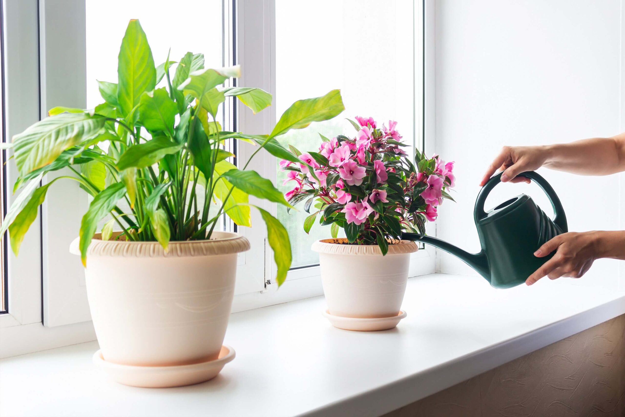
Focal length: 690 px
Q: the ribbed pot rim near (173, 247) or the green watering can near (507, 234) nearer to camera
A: The ribbed pot rim, it seems.
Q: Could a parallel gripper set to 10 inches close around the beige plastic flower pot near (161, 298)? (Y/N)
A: Y
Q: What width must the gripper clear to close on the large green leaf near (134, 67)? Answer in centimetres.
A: I'd put it at 5.0 centimetres.
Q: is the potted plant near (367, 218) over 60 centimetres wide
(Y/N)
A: N
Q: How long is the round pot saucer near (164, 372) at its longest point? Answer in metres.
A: around 0.183 metres
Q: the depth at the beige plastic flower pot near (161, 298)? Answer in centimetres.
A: 90.5 centimetres from the camera.
